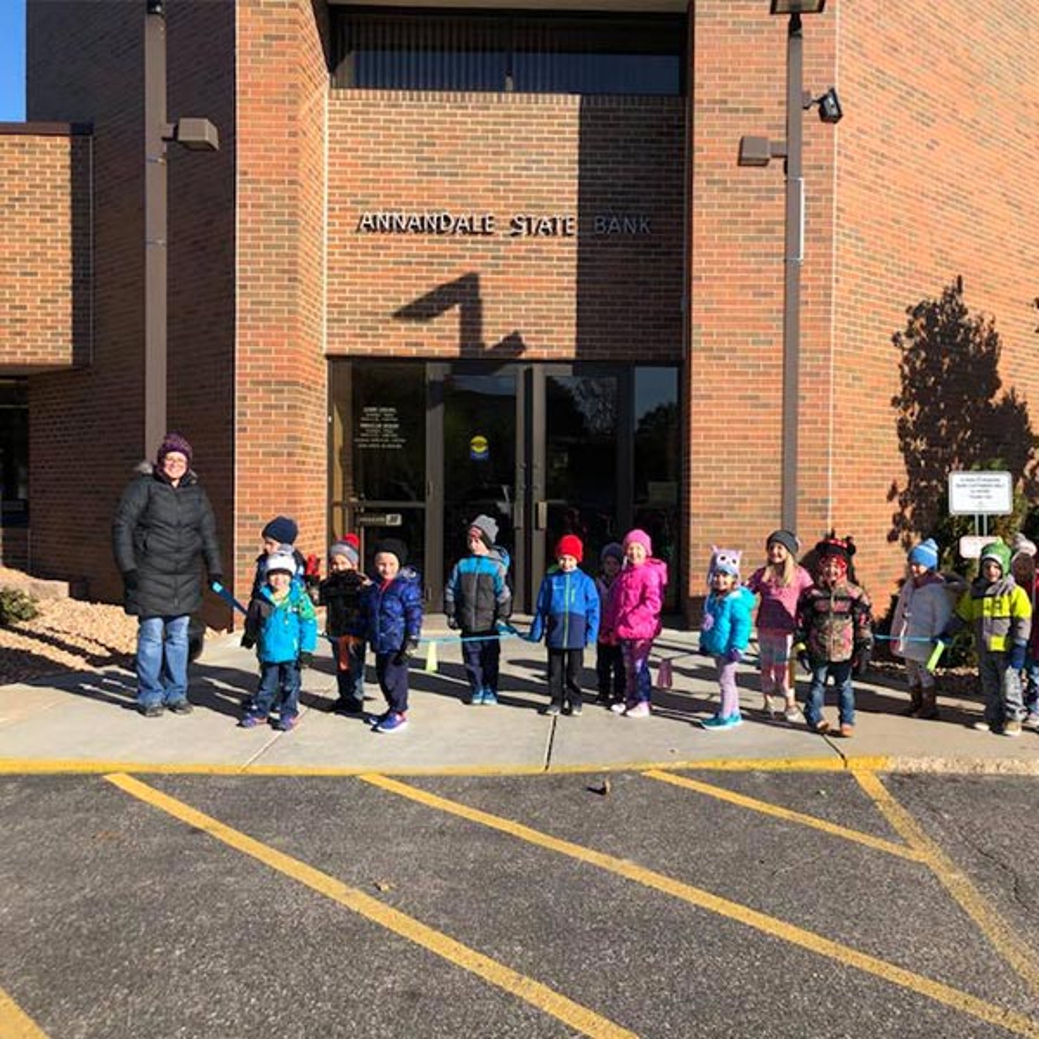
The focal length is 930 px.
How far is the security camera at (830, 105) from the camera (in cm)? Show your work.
Endpoints: (828, 88), (837, 123)
Actual size ≈ 29.8 cm
Apparent size = √((837 - 828)² + (123 - 88)²) = 36 px
Depth = focal length · actual size / apparent size = 930 · 29.8 / 36 = 769.8 cm
